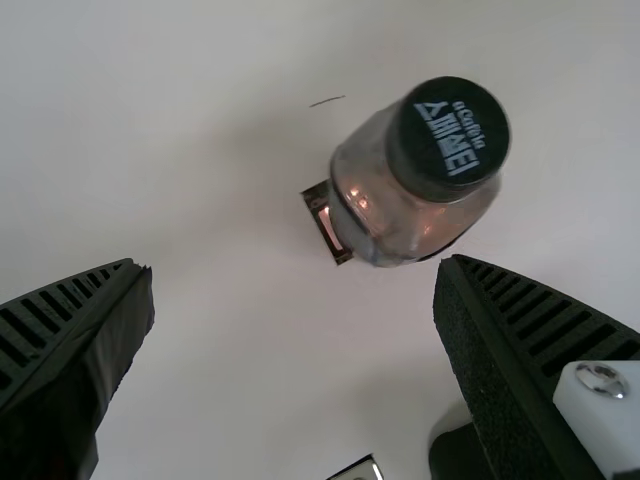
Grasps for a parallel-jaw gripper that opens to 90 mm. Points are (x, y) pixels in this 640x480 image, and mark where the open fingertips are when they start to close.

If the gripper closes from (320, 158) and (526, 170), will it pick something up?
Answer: Yes

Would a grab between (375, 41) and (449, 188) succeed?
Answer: No

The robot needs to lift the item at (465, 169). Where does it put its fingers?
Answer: [[403, 67], [442, 276]]

